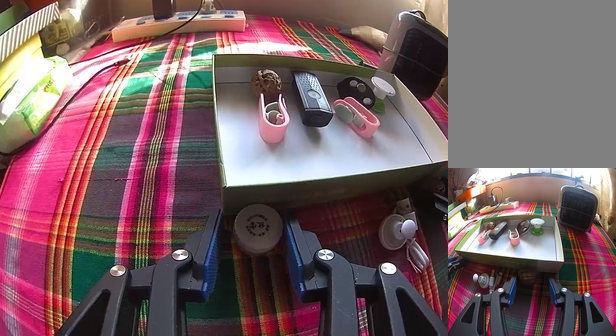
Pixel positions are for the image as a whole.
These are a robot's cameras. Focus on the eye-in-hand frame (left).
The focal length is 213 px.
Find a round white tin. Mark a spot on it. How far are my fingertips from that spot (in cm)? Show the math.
Where the fingertips would meet: at (251, 215), depth ≈ 13.1 cm
Round white tin: at (258, 226), depth ≈ 11.5 cm
Forward = object depth - fingertip depth = 11.5 - 13.1 = -1.6 cm
Right of the fingertips ≈ 0.4 cm
Down from the fingertips ≈ 0.2 cm
Total distance = √(forward² + right² + down²) = √((-1.6)² + 0.4² + 0.2²) = 1.7 cm
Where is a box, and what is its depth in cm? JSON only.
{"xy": [321, 193], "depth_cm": 12.5}
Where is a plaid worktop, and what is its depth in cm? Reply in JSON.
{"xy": [114, 168], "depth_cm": 14.2}
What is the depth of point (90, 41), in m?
0.311
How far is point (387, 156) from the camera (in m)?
0.178
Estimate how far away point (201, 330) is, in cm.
8.7
